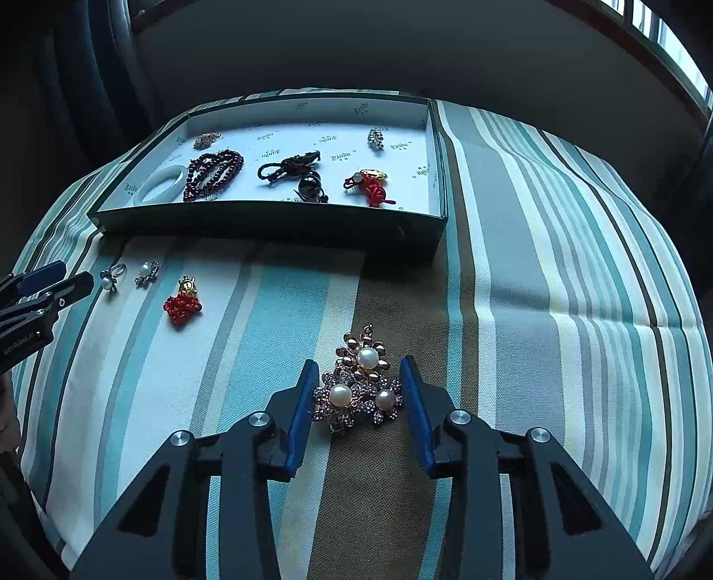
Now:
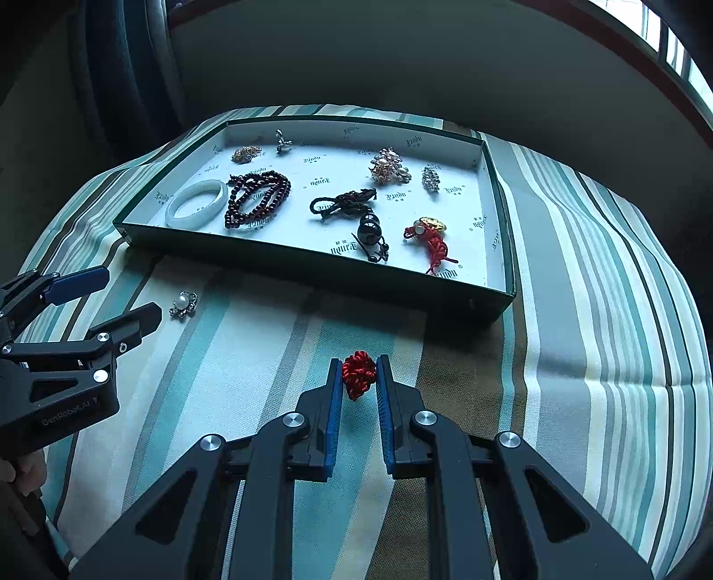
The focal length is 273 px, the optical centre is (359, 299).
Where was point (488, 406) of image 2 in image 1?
[433, 336]
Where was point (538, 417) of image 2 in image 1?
[496, 348]
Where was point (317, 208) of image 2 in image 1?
[264, 173]
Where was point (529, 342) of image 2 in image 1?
[478, 273]
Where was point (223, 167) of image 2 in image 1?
[185, 154]
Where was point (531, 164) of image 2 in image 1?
[489, 123]
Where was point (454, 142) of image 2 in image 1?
[400, 104]
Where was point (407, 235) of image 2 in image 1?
[346, 186]
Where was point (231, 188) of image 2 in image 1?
[189, 169]
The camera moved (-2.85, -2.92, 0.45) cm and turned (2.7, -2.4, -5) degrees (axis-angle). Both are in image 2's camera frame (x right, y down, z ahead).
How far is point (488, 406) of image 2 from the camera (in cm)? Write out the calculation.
In image 1: (433, 336)
Lens distortion: too large to triangulate
Estimated depth ≈ 12.9 cm
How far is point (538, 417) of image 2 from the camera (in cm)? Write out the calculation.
In image 1: (496, 348)
Lens distortion: too large to triangulate
Estimated depth ≈ 12.2 cm
